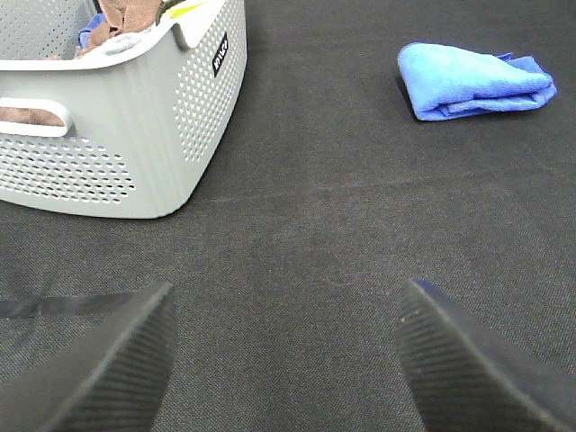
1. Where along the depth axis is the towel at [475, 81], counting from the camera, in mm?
509 mm or so.
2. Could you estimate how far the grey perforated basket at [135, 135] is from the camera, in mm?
Approximately 360 mm.
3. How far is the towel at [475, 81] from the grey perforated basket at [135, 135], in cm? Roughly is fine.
Roughly 38 cm in a straight line.
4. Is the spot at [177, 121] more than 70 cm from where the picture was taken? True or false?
False
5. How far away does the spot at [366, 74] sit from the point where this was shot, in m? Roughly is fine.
0.61 m.
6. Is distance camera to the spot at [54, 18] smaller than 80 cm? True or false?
True
